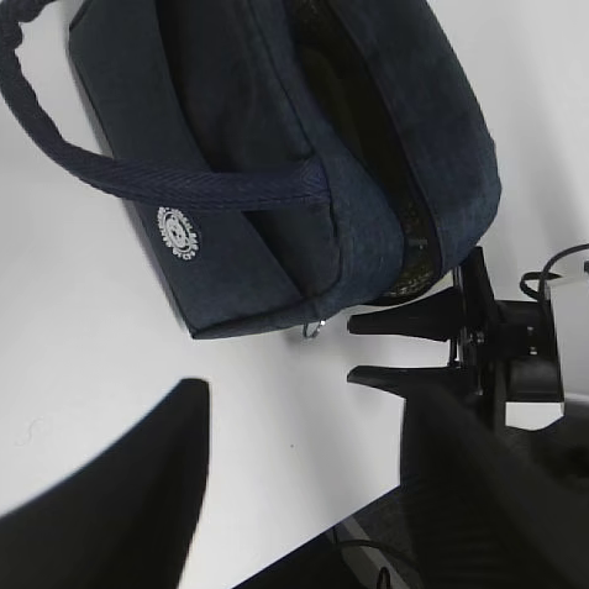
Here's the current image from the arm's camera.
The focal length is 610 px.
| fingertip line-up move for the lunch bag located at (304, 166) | Left by 0.1 in and up by 1.1 in. |
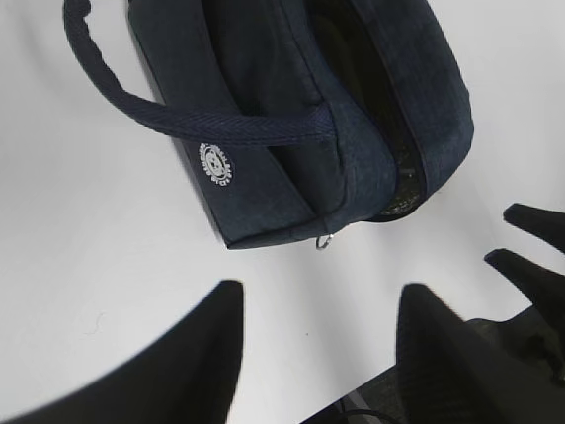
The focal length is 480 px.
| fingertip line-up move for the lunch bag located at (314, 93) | Left by 0.2 in and up by 1.3 in. |
